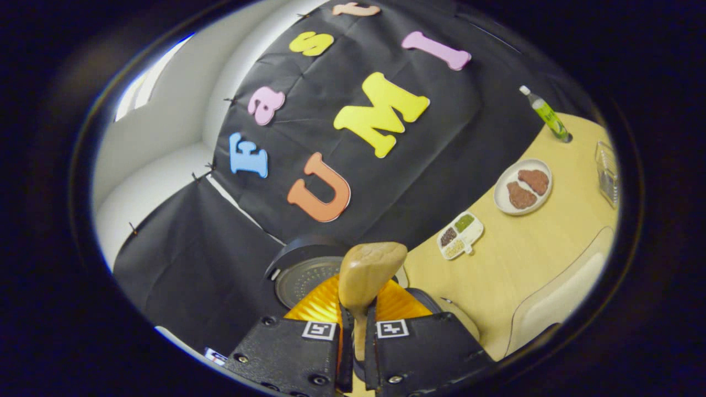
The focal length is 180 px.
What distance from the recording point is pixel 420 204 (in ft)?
2.326

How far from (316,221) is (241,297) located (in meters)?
0.625

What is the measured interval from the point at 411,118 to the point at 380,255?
0.684 m

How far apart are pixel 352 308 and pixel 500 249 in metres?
0.460

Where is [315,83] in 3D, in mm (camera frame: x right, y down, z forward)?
(-167, -600, 607)

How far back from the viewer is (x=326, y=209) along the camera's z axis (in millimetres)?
815

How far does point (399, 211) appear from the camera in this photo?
2.421 feet

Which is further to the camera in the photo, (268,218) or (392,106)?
(268,218)

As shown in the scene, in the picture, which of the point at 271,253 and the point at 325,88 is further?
the point at 271,253

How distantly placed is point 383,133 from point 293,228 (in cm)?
68.0

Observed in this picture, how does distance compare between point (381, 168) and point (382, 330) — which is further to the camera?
point (381, 168)

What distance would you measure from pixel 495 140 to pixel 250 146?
1184mm

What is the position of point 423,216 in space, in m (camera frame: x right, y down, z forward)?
(0.304, 0.070, 0.722)

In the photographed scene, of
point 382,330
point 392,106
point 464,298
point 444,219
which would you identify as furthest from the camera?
point 444,219

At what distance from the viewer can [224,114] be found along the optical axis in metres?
0.737

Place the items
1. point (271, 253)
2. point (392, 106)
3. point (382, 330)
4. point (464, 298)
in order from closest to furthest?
point (382, 330) → point (464, 298) → point (392, 106) → point (271, 253)

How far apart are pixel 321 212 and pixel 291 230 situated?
221mm

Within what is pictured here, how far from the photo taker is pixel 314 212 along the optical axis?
0.834 metres

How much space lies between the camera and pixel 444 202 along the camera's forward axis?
680 millimetres

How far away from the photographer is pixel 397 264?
83 mm

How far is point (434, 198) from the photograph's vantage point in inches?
27.04

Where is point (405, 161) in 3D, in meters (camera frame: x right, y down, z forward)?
(0.206, -0.184, 0.670)

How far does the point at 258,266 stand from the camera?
79.1cm
